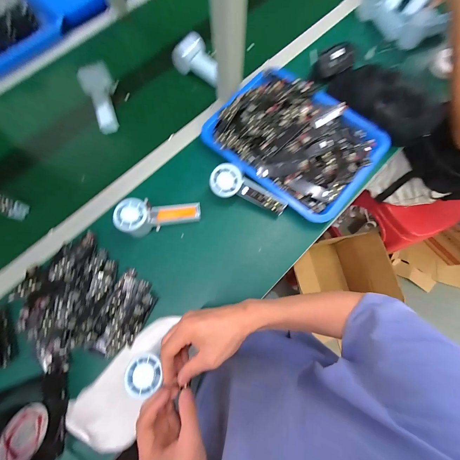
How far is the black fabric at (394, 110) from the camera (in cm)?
47.4
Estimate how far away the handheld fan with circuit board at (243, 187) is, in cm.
40.5
